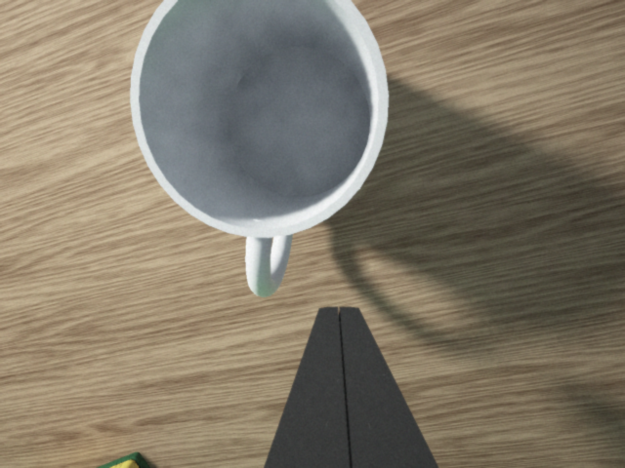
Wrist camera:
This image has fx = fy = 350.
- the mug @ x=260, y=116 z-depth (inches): 7.5
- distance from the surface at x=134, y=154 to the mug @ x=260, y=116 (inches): 3.2
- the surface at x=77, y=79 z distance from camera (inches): 8.0
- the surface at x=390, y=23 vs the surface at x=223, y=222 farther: surface at x=390, y=23
